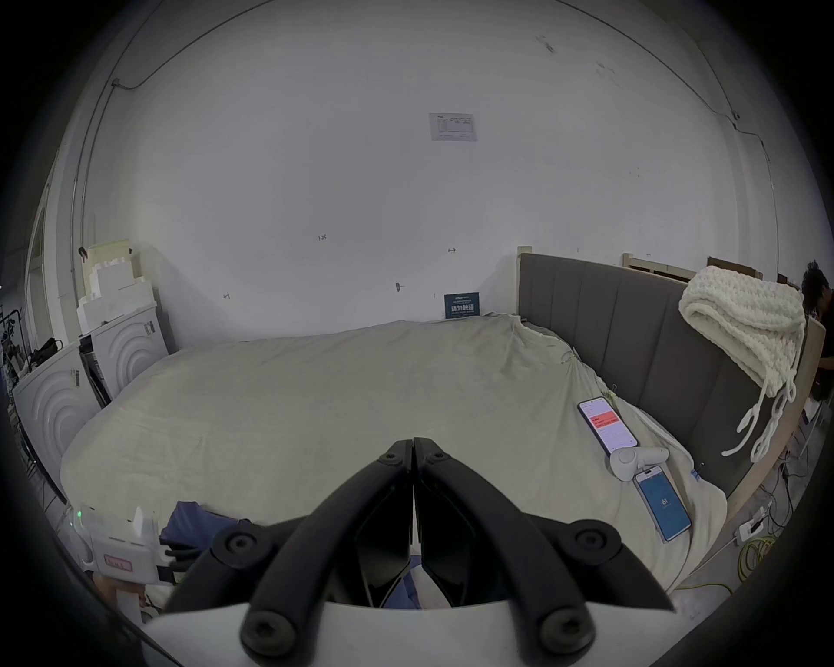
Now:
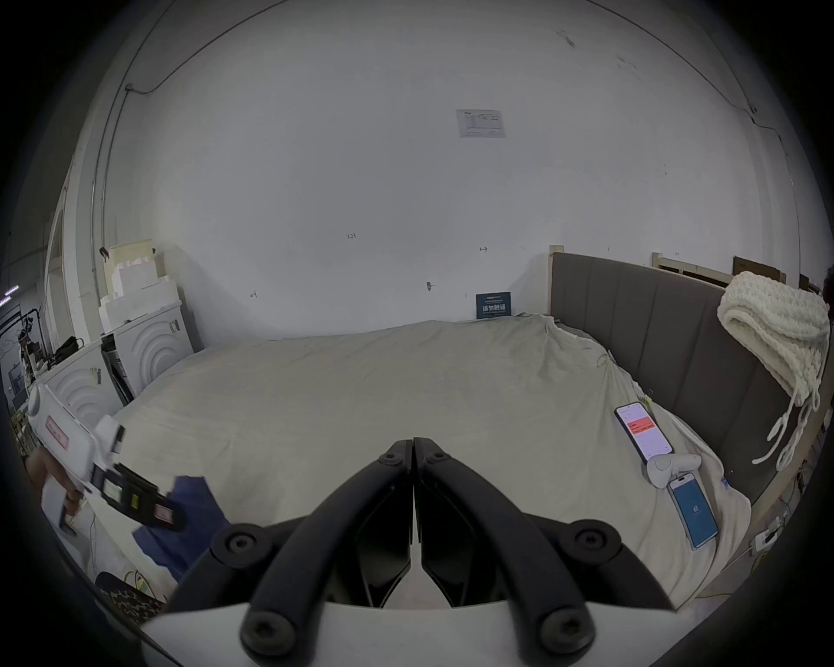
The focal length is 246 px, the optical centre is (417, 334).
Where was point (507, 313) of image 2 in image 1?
[476, 313]
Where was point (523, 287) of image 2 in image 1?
[491, 287]
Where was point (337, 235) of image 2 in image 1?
[308, 236]
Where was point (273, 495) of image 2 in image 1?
[241, 490]
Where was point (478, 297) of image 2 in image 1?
[447, 298]
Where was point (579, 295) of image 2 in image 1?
[545, 294]
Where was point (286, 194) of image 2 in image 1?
[260, 195]
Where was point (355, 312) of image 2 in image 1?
[326, 313]
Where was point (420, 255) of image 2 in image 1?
[389, 256]
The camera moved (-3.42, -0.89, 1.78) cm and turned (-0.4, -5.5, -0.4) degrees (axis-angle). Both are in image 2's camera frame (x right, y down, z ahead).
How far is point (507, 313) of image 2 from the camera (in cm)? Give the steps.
Same point in image 1: (476, 313)
Lens distortion: small
With the camera's turn undone = (476, 313) rotated by (0.4, 5.5, 0.4) degrees = (502, 311)
Disparity in x = 502 - 507 = -5 px, too small to triangulate
Depth ≈ 118.9 cm
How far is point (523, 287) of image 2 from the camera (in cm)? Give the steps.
Same point in image 1: (491, 287)
Lens distortion: small
With the camera's turn undone = (491, 287) rotated by (0.4, 5.5, 0.4) degrees = (518, 284)
Disparity in x = 518 - 523 = -5 px, too small to triangulate
Depth ≈ 114.2 cm
